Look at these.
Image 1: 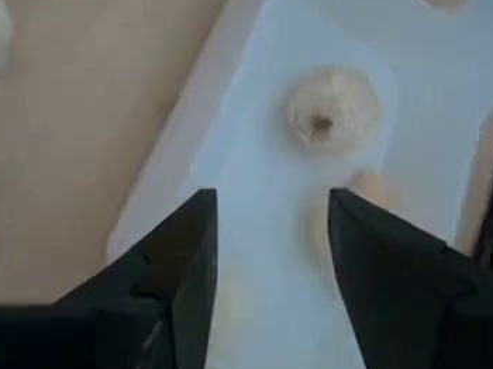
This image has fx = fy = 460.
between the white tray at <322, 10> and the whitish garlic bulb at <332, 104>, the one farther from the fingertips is the white tray.
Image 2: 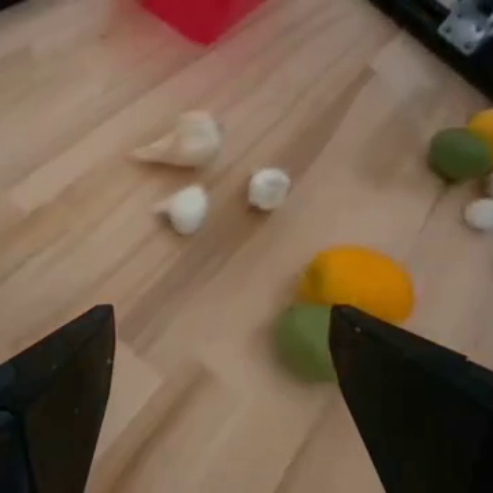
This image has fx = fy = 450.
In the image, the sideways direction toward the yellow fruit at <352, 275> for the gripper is right.
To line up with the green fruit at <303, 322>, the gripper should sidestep right.
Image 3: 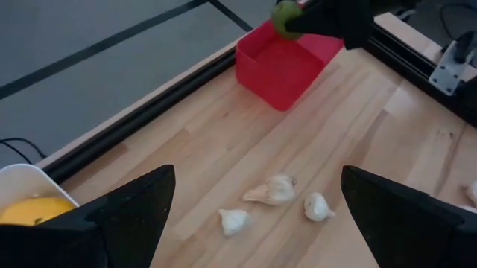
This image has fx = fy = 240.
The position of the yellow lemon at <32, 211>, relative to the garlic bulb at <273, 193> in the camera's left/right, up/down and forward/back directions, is 238 mm left, 1 mm down and 73 mm back.
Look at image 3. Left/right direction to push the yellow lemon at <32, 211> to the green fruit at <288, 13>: right.
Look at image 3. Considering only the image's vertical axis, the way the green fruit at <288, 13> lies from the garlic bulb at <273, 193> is up.
